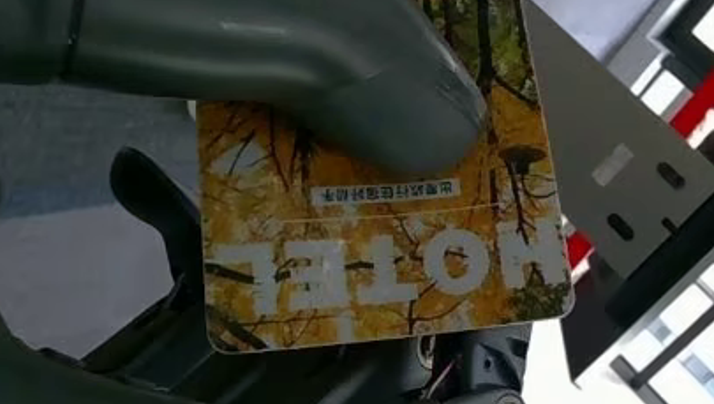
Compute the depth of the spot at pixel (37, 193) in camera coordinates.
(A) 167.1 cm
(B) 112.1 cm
(A) 167.1 cm
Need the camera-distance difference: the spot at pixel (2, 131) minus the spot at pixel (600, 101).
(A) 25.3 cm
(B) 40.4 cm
(B) 40.4 cm
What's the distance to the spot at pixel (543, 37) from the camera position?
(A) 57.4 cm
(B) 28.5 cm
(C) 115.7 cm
(C) 115.7 cm
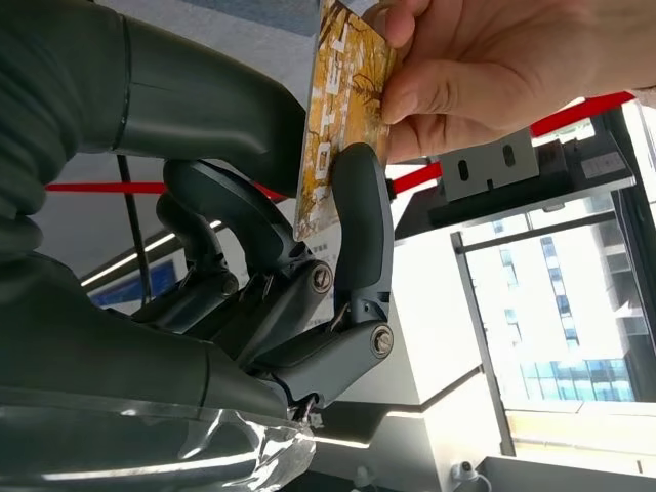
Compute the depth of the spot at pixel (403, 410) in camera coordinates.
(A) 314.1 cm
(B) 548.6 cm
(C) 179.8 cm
(A) 314.1 cm
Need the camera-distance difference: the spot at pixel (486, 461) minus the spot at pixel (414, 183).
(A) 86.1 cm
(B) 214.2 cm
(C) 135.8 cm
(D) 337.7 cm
(B) 214.2 cm
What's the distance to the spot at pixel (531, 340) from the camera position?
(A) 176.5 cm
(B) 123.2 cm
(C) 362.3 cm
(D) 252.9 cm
(C) 362.3 cm
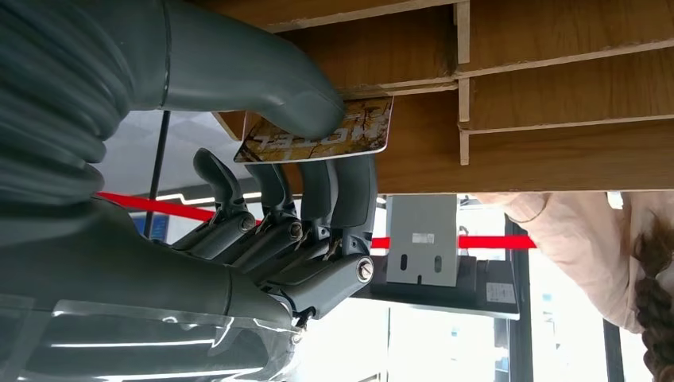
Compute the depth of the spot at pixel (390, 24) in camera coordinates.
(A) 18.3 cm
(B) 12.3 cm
(B) 12.3 cm
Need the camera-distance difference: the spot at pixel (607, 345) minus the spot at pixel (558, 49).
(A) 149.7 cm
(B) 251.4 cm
(B) 251.4 cm
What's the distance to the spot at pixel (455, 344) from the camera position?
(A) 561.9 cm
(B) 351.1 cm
(B) 351.1 cm
